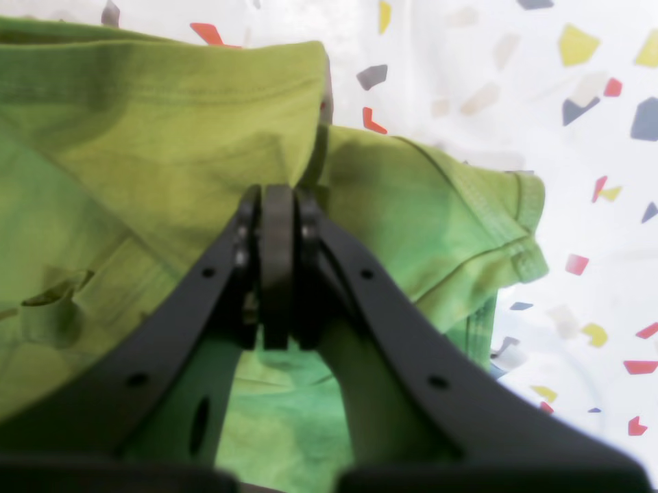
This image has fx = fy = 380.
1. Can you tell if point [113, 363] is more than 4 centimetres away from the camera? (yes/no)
yes
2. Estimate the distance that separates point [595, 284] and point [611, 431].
around 8.2 centimetres
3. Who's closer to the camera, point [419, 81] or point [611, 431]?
point [419, 81]
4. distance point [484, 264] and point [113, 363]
around 11.9 centimetres
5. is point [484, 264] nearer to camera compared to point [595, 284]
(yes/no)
yes
